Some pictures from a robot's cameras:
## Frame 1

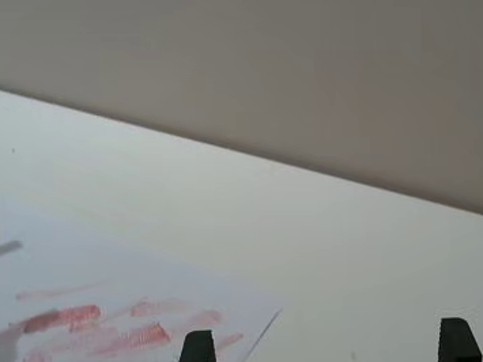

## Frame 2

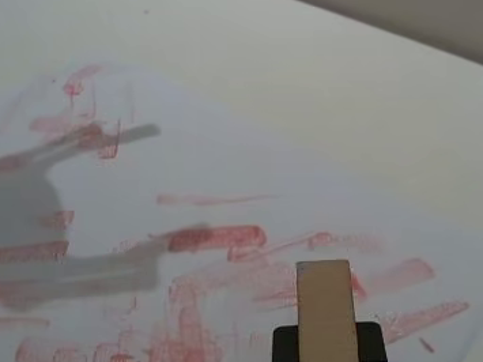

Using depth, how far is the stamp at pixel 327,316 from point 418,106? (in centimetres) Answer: Roughly 19 cm.
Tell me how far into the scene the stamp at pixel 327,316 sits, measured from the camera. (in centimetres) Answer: Roughly 16 cm.
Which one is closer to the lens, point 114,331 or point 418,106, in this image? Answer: Point 114,331.
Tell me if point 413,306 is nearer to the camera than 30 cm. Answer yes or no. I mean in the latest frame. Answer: Yes.
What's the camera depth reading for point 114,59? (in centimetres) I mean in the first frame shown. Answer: Roughly 52 cm.
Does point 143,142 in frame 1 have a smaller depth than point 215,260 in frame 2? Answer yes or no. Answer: No.
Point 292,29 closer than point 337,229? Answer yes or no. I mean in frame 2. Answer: No.
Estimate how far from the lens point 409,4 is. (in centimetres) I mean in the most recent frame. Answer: Roughly 36 cm.
